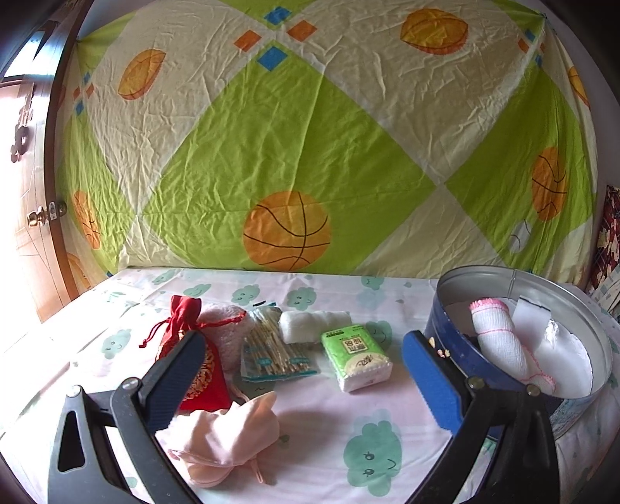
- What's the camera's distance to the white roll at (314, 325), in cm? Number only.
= 24.2
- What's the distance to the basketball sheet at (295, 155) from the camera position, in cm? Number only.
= 32.1
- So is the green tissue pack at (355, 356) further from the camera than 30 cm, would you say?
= no
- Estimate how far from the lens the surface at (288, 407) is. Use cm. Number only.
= 17.8
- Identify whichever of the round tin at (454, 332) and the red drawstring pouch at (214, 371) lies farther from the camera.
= red drawstring pouch
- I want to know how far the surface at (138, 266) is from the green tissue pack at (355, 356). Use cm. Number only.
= 54.6
